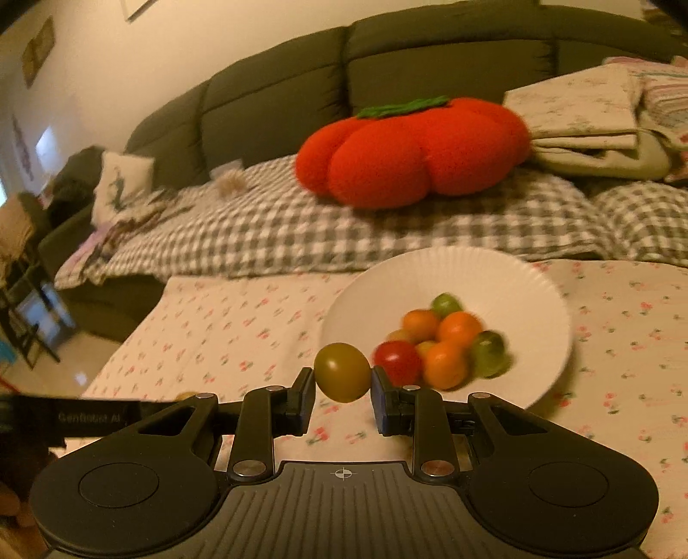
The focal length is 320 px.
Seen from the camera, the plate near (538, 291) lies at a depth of 25 cm.
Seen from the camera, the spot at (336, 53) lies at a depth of 76 cm.
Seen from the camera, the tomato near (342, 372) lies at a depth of 13 cm.
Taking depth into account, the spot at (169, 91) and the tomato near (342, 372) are 157 cm apart.
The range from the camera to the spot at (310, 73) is 78 cm.
